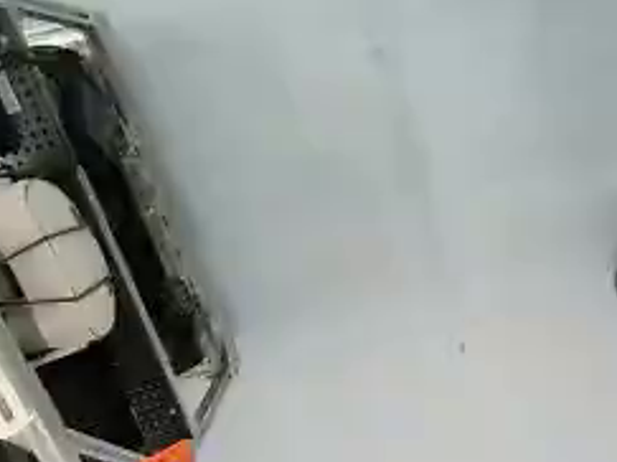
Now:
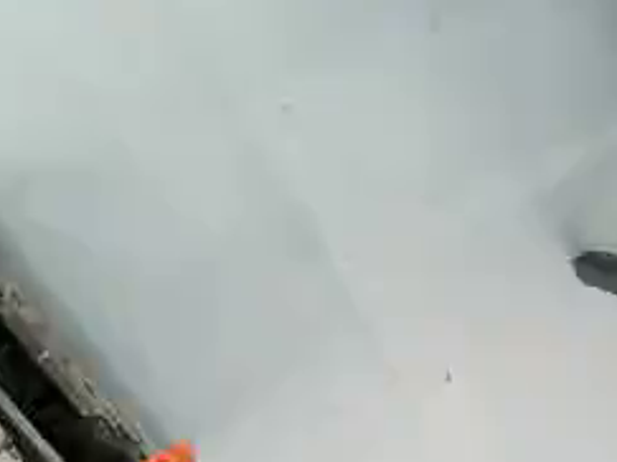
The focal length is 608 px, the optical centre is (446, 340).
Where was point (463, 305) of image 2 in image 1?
[497, 288]
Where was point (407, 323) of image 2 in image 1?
[439, 289]
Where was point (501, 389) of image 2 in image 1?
[511, 377]
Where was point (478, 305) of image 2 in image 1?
[511, 292]
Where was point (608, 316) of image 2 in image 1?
out of view
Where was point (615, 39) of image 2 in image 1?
out of view
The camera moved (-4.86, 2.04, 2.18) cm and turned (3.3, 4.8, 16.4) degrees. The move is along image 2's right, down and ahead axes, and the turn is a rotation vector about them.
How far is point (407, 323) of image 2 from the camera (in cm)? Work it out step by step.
Match in image 1: (439, 289)
Lens distortion: small
With the camera's turn undone = (439, 289) rotated by (-3.3, -4.8, -16.4) degrees = (379, 335)
Parallax in x = 379 − 407 = -28 px
Pixels from centre = 379 − 446 = -67 px
Depth = (focal length × move right − pixels from centre × move ahead) ÷ parallax = (608 × (-4.86) − (-67) × 2.18) ÷ (-28) = (-2954.88 − (-146.06)) ÷ (-28) = -2808.82 ÷ (-28) = 100.3 cm
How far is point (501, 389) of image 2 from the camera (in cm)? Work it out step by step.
Match in image 1: (511, 377)
Lens distortion: small
With the camera's turn undone = (511, 377) rotated by (-3.3, -4.8, -16.4) degrees = (473, 399)
Parallax in x = 473 − 501 = -28 px
Pixels from centre = 473 − 446 = 27 px
Depth = (focal length × move right − pixels from centre × move ahead) ÷ parallax = (608 × (-4.86) − 27 × 2.18) ÷ (-28) = (-2954.88 − 58.86) ÷ (-28) = -3013.74 ÷ (-28) = 107.6 cm
